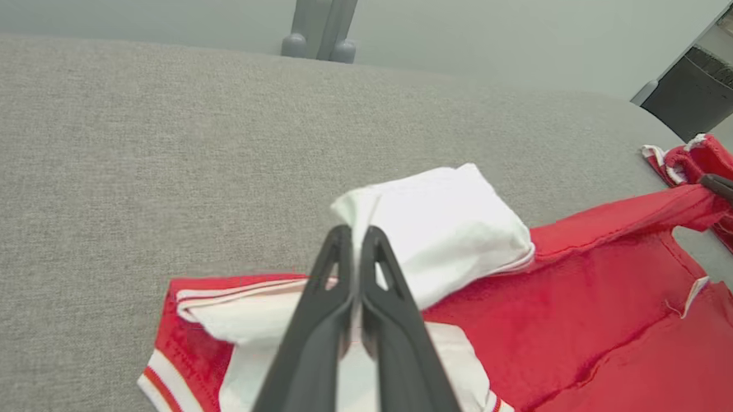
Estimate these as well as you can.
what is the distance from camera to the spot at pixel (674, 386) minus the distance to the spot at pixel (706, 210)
approximately -61 mm

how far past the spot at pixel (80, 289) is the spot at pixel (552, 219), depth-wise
approximately 149 mm

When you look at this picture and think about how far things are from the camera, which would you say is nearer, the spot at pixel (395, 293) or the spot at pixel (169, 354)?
the spot at pixel (395, 293)

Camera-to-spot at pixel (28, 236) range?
approximately 192 mm

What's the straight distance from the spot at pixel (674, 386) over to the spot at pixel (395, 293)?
approximately 294 mm

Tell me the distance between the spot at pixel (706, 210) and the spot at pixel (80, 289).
approximately 444 mm

